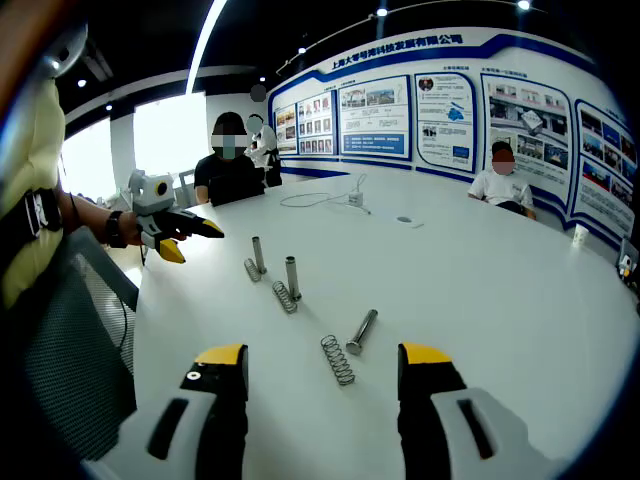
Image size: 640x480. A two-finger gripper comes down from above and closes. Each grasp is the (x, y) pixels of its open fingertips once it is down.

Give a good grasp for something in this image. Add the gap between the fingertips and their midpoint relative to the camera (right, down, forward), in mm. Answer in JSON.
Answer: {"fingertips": [[347, 360], [357, 340]], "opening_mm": 26, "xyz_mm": [28, 98, 182]}

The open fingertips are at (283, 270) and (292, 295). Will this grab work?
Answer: Yes

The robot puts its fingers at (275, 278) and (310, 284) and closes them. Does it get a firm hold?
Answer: Yes

